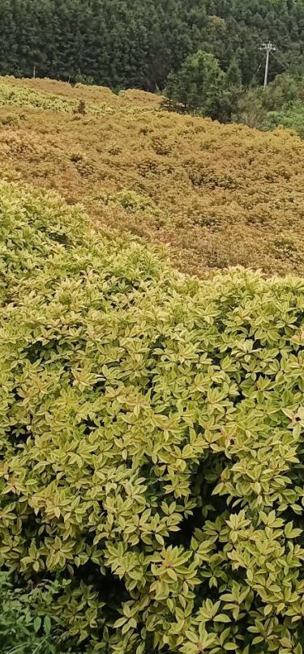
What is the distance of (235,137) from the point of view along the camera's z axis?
11999 mm

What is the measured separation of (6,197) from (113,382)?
6.40 feet

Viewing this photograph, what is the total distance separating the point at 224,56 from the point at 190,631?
37145 mm

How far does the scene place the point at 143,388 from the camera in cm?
268

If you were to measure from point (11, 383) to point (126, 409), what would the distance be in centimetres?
61

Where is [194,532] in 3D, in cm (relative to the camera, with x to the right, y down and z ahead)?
(13, 59, 233)

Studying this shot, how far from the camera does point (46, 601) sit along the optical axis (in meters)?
2.57

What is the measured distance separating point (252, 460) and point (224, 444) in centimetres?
11

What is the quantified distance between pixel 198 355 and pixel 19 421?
28.6 inches

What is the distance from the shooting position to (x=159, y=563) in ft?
7.53

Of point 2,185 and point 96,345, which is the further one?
point 2,185

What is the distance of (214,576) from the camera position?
2.23m

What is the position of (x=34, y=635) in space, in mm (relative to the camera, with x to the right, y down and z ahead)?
(-350, 926, 2485)

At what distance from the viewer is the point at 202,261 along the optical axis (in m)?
6.33

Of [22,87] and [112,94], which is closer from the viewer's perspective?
[22,87]

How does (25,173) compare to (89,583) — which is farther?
(25,173)

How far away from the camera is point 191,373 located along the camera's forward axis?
2587 millimetres

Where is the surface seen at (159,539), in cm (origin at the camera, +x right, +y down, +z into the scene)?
(2, 60, 228)

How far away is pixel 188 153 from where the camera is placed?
1066 cm

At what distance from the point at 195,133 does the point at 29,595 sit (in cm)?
1036

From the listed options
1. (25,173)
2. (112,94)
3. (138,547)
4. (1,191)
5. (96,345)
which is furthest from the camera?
(112,94)

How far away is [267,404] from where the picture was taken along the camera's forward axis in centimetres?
234

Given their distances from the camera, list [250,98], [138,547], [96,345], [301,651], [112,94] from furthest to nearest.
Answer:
[112,94] > [250,98] > [96,345] > [138,547] > [301,651]
